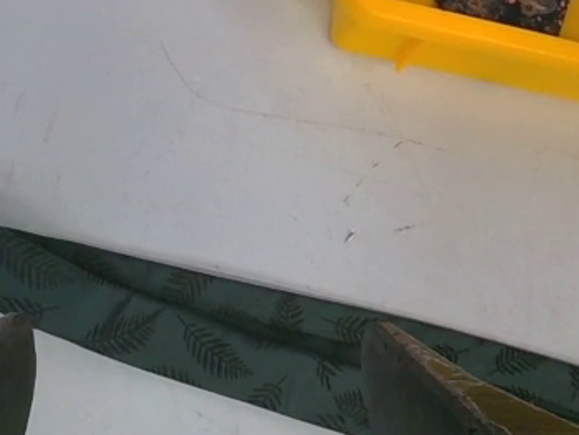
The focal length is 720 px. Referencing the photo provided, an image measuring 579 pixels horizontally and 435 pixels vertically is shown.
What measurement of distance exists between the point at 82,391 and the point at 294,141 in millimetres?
168

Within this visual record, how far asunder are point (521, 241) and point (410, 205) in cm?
6.7

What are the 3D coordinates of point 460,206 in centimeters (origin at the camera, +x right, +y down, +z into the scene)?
(9.1, -0.5, 40.2)

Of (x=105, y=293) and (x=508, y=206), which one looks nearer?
(x=105, y=293)

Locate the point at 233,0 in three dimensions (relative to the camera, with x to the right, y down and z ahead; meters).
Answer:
(-0.032, -0.118, 0.393)

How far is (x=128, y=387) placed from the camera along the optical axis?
325 mm

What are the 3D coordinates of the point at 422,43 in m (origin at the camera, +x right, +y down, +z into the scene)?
(0.066, -0.089, 0.382)

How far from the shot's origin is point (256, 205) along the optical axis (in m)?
0.367

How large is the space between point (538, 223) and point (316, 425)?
0.172m

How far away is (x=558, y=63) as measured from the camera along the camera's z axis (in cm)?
37.2

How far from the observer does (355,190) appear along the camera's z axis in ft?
1.267

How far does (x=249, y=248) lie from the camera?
14.17 inches

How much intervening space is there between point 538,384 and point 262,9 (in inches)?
9.75

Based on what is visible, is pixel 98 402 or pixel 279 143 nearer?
pixel 98 402

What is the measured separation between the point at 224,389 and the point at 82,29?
19.7 cm

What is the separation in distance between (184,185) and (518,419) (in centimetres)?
27.9

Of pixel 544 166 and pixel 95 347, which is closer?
pixel 95 347

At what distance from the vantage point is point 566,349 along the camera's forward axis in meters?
0.400

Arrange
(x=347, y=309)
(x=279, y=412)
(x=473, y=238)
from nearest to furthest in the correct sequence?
1. (x=279, y=412)
2. (x=347, y=309)
3. (x=473, y=238)

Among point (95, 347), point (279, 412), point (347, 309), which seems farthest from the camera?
point (347, 309)

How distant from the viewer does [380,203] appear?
389 mm

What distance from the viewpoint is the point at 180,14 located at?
382 mm

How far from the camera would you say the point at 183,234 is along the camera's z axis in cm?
35.1
